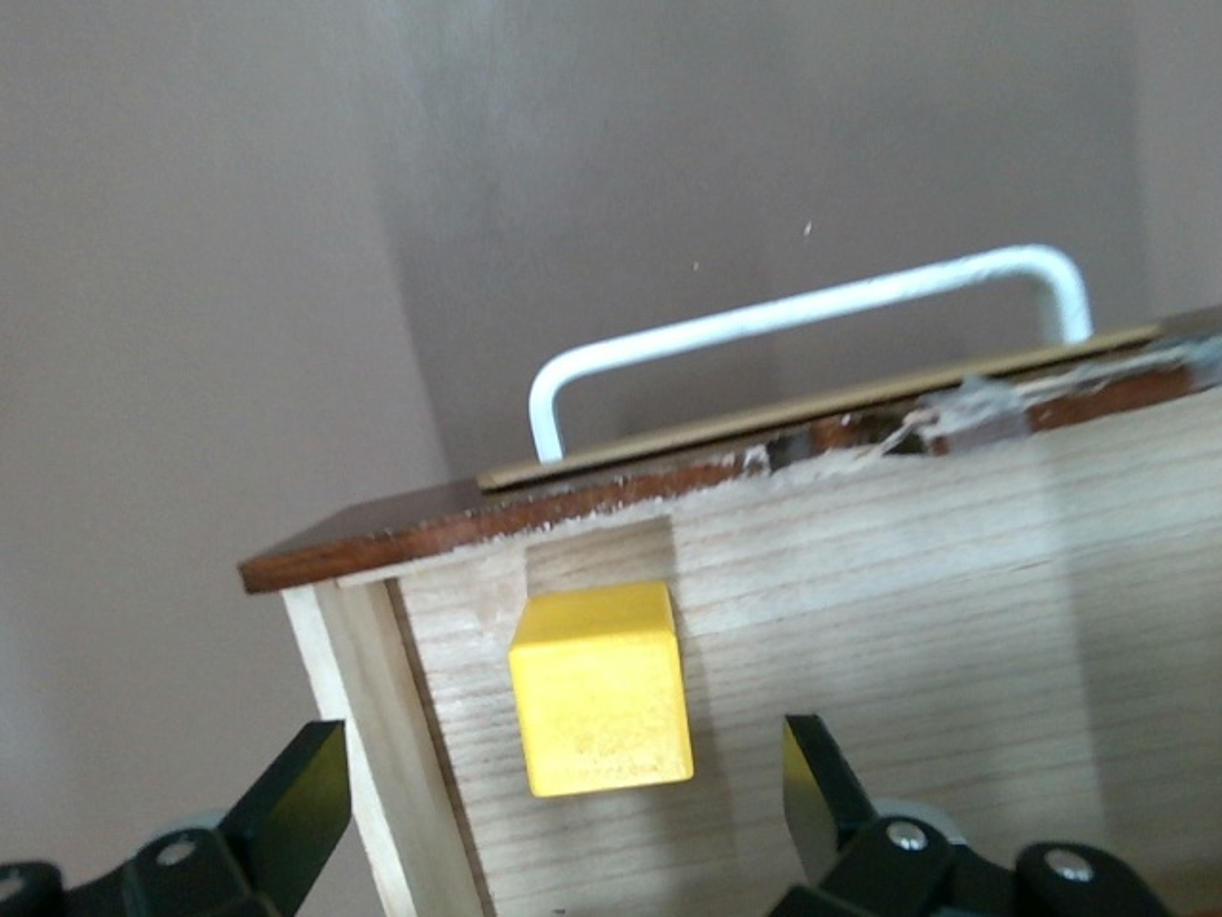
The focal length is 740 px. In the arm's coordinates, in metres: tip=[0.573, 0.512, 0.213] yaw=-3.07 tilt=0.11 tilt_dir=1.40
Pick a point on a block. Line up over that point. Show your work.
Block: pixel (600, 690)
Going straight down, the gripper lands at: (582, 620)
Gap right in the picture ~ 0.005 m
Gap up in the picture ~ -0.018 m
Picture right, in the arm's axes = (cos(yaw), sin(yaw)) = (cos(-3.07), sin(-3.07)) = (-0.997, -0.072)
Picture up, in the arm's axes = (-sin(yaw), cos(yaw)) = (0.072, -0.997)
Move = gap right * picture right + gap up * picture up = 0.005 * (-0.997, -0.072) + (-0.018) * (0.072, -0.997) = (-0.006, 0.018) m
New position = tip + move = (0.573, 0.512) + (-0.006, 0.018) = (0.567, 0.530) m
Distance to move = sqrt((-0.006)**2 + 0.018**2) = 0.019 m
Lined up already (within 0.02 m)? 0.019 < 0.02, so yes
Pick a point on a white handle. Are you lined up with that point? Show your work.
White handle: pixel (799, 308)
Going straight down, the gripper lands at: (582, 620)
Gap right in the picture ~ 0.063 m
Gap up in the picture ~ 0.090 m
Picture right, in the arm's axes = (cos(yaw), sin(yaw)) = (cos(-3.07), sin(-3.07)) = (-0.997, -0.072)
Picture up, in the arm's axes = (-sin(yaw), cos(yaw)) = (0.072, -0.997)
Move = gap right * picture right + gap up * picture up = 0.063 * (-0.997, -0.072) + 0.090 * (0.072, -0.997) = (-0.056, -0.094) m
New position = tip + move = (0.573, 0.512) + (-0.056, -0.094) = (0.517, 0.418) m
Distance to move = sqrt((-0.056)**2 + (-0.094)**2) = 0.109 m
Lined up (within 0.02 m)? 0.109 >= 0.02, so no
